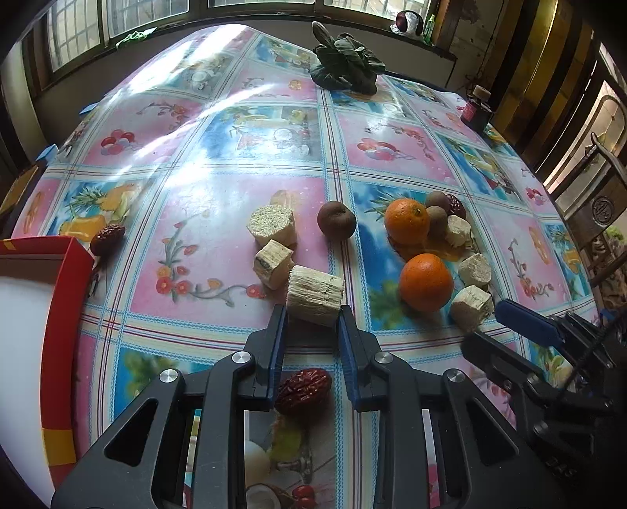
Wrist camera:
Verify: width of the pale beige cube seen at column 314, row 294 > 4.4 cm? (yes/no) no
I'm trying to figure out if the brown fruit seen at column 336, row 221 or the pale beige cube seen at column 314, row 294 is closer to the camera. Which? the pale beige cube
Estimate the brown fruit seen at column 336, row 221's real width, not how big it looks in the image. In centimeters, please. 2.6 cm
